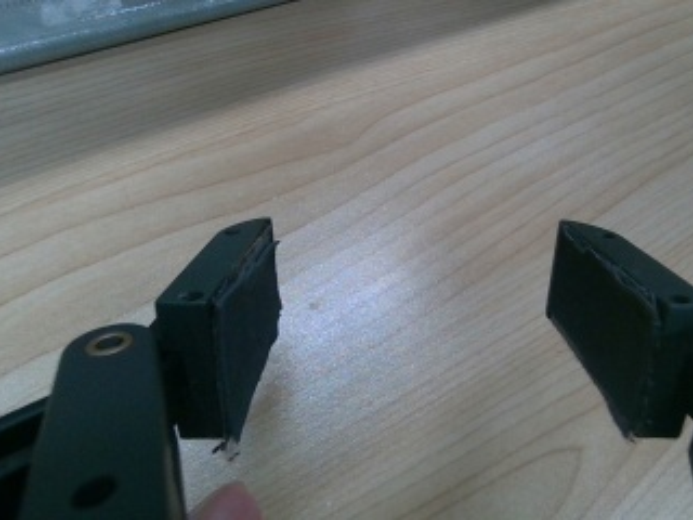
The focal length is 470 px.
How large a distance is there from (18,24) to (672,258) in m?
0.247

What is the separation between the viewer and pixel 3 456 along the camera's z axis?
2.62 inches

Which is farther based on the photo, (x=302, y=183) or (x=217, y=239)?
(x=302, y=183)

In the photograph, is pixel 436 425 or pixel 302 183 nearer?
pixel 436 425

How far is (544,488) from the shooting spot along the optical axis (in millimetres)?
122

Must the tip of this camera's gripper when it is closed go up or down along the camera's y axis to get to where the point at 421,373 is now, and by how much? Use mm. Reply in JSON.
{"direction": "down", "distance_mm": 37}

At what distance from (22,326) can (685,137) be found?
0.249 meters

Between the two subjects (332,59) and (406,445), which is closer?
(406,445)

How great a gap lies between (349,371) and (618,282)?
0.077 metres

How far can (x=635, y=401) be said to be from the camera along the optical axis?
2.90 inches

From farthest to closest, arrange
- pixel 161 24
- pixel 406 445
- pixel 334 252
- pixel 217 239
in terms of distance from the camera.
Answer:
pixel 161 24, pixel 334 252, pixel 406 445, pixel 217 239

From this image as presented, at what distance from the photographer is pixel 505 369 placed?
136mm

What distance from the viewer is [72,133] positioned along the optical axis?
159 millimetres

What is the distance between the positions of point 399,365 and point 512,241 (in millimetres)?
60

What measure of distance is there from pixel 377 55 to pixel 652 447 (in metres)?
0.170

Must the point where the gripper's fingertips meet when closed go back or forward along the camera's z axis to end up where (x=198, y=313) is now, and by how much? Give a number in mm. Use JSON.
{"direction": "back", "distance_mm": 33}

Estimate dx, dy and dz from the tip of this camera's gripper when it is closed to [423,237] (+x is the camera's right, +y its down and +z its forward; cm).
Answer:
(1.2, -0.3, 4.8)

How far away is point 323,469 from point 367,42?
16.3cm

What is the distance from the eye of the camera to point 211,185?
0.511ft

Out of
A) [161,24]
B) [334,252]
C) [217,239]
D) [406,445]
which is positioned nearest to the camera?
[217,239]

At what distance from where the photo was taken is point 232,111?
0.171 meters

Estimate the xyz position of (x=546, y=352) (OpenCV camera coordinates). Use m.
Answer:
(0.062, 0.028, 0.140)

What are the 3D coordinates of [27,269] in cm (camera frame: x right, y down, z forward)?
(-8.8, 0.3, 13.8)

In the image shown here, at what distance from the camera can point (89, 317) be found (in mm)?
133

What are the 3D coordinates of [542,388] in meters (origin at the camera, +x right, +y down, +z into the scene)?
(0.058, 0.038, 0.135)

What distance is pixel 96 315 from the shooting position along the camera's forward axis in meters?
0.133

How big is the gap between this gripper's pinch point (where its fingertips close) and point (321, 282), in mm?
44
